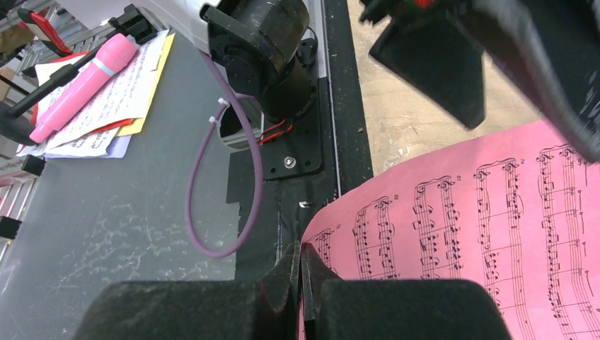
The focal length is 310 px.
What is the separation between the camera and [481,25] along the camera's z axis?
3.45 inches

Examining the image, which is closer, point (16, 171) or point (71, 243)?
point (71, 243)

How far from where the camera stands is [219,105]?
1.386 feet

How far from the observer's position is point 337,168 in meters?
0.323

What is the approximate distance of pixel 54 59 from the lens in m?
0.727

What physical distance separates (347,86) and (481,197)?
219 mm

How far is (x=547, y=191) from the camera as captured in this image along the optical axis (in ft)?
0.630

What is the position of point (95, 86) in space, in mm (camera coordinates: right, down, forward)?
(-370, -154, 536)

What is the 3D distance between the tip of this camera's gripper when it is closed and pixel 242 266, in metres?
0.182

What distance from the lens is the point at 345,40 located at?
400mm

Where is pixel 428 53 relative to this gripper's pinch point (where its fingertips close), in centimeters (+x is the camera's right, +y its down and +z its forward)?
(7.3, -10.5, 2.9)

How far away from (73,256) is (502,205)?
49.1 cm

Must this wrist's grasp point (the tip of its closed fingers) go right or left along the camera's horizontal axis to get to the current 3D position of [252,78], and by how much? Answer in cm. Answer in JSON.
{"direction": "left", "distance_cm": 4.5}

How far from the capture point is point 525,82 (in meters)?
0.096

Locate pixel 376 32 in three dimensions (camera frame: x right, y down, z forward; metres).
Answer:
(0.090, -0.177, 0.384)

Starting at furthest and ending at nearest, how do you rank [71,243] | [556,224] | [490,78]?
[71,243]
[490,78]
[556,224]

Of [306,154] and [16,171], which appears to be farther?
[16,171]

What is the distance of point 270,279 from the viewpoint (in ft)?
0.308

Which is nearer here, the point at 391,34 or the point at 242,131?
the point at 391,34

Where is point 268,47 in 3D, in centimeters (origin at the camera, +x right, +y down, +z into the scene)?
(-3.1, -10.4, 25.4)

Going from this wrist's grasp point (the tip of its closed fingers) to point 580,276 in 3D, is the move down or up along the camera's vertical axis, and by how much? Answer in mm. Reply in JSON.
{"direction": "down", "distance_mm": 33}

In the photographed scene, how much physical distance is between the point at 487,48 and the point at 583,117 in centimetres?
4.0

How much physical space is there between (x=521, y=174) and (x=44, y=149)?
68.8 cm

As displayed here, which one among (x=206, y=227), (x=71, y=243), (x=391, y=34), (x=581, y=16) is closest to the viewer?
(x=581, y=16)

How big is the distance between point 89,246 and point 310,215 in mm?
308

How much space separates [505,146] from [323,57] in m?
0.271

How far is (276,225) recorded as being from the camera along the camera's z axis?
1.036 ft
